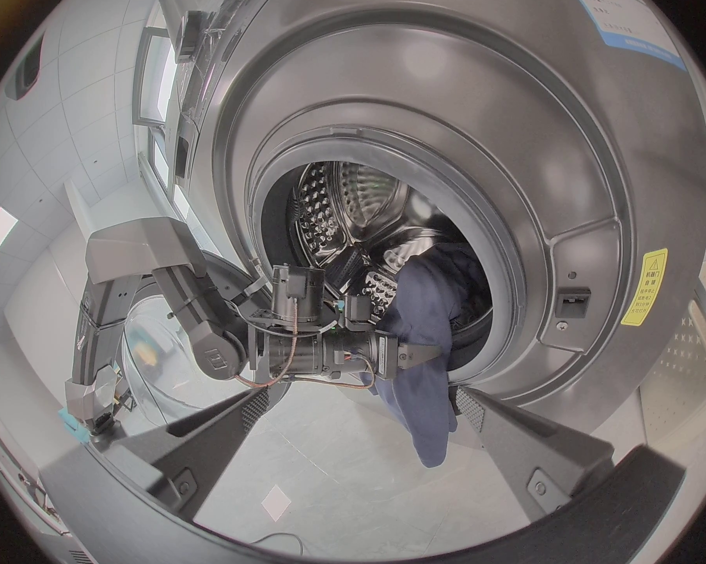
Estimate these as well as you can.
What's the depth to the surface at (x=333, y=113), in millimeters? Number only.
105
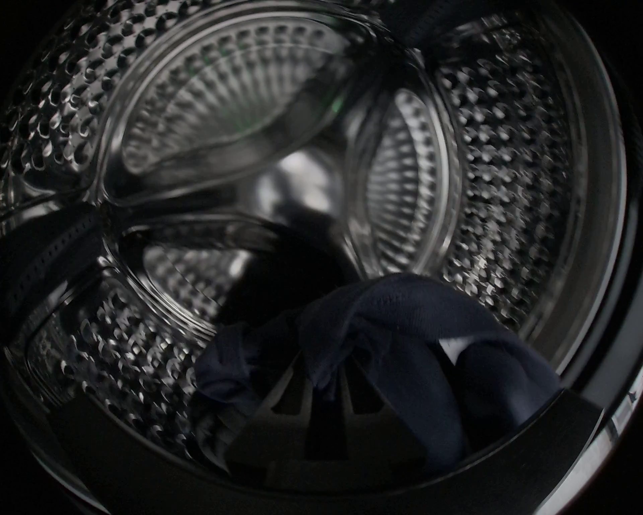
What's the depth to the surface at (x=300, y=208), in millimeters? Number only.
161
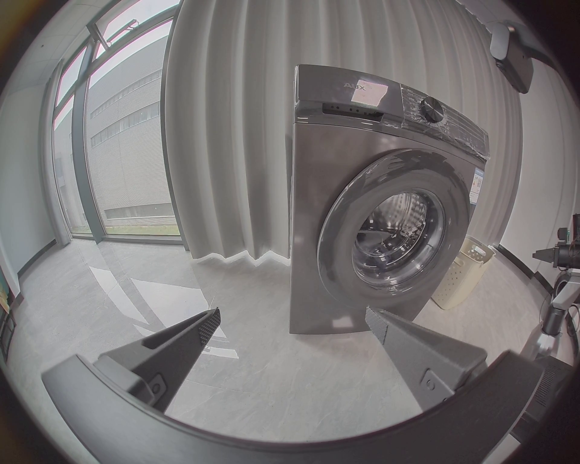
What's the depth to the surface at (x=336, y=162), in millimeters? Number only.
279
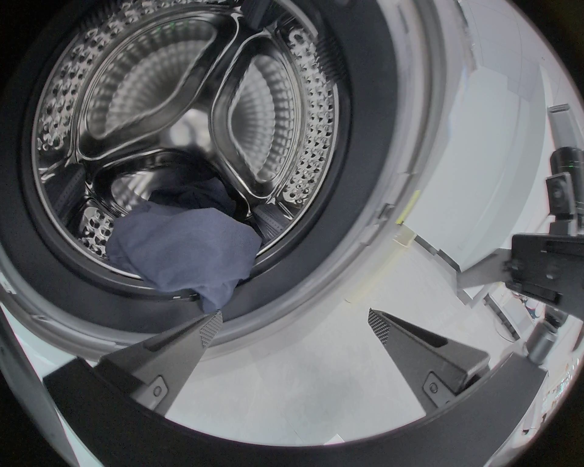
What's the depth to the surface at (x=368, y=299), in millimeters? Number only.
687
